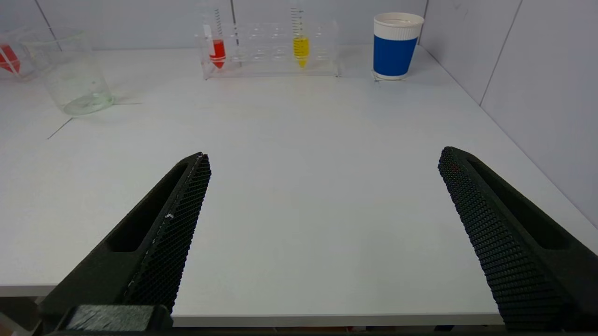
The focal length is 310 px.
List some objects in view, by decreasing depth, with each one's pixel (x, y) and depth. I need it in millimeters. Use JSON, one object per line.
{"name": "clear test tube rack", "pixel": [256, 49], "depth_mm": 633}
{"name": "plastic centrifuge tube", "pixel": [217, 53], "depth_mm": 520}
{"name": "plastic centrifuge tube", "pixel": [301, 41], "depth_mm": 504}
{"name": "blue paper cup", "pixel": [396, 34], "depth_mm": 458}
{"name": "clear glass beaker", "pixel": [67, 66], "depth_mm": 403}

